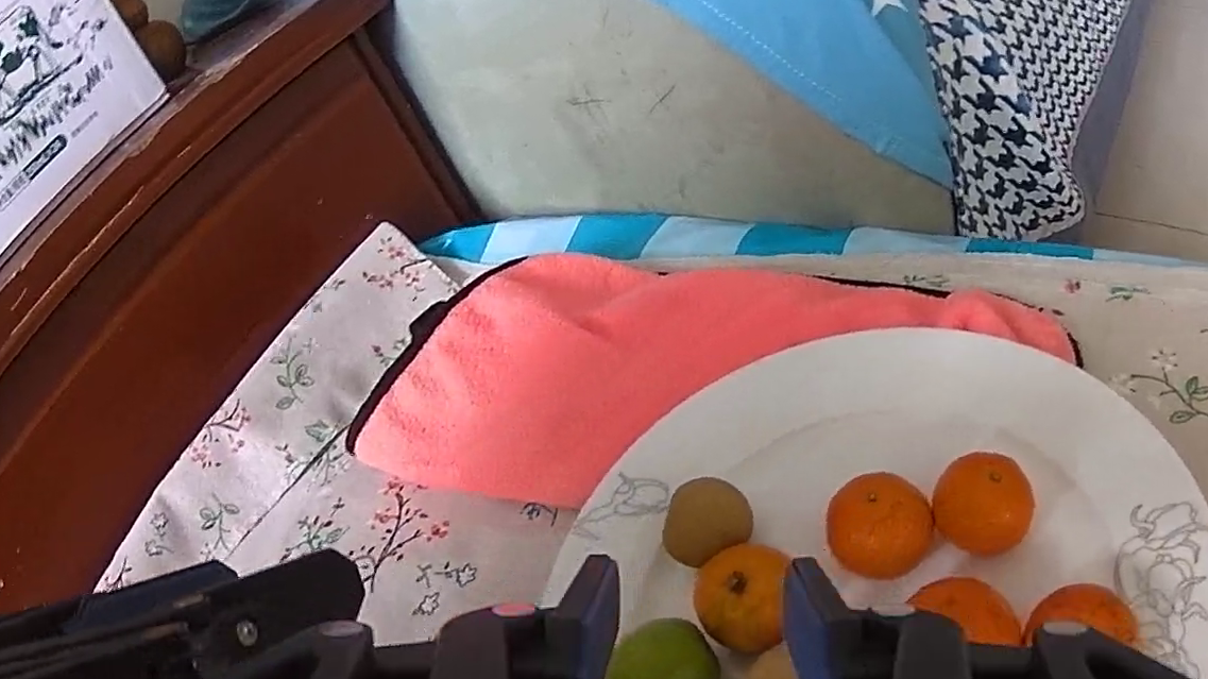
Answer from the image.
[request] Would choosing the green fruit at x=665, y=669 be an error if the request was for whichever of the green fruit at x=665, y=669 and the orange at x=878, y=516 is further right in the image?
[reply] yes
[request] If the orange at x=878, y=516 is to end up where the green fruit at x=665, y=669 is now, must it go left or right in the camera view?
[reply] left
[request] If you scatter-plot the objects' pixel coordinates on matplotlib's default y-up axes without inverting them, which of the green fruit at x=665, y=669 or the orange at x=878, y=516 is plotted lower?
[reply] the orange
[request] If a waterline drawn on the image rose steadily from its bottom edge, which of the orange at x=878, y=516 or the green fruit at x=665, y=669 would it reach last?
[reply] the orange
